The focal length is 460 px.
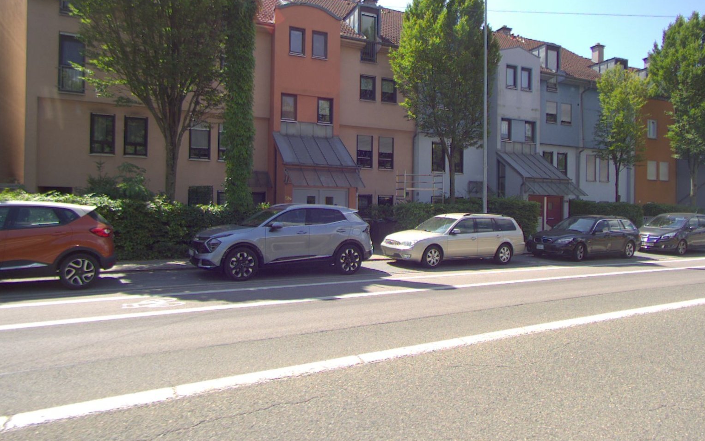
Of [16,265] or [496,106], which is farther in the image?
[496,106]

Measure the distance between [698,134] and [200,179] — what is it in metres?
27.0

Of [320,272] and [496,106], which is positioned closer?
[320,272]

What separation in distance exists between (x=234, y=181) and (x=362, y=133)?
9203mm

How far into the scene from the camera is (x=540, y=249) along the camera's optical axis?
15720 mm

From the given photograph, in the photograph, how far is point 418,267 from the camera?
481 inches

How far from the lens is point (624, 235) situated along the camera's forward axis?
17.1 metres

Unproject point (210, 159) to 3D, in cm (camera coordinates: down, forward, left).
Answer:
(-240, 1861, 587)

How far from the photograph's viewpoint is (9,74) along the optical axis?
19241 mm

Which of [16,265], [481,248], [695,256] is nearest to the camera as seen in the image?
[16,265]

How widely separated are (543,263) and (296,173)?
9.01 m

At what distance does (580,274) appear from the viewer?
1054 cm

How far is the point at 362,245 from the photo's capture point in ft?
37.6

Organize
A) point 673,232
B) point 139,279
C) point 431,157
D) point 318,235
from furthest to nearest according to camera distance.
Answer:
1. point 431,157
2. point 673,232
3. point 318,235
4. point 139,279

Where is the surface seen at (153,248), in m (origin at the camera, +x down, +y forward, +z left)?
(0.73, 12.56, 5.47)

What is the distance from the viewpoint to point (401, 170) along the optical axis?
18718 millimetres

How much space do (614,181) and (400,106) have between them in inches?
624

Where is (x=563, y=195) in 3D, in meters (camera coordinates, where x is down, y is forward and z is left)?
(-1.19, 22.81, -10.57)

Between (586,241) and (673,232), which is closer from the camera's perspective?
(586,241)

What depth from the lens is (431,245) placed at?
1276cm

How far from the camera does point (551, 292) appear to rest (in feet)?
26.4

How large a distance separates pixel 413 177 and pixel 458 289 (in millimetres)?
14668

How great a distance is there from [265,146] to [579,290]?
1424cm
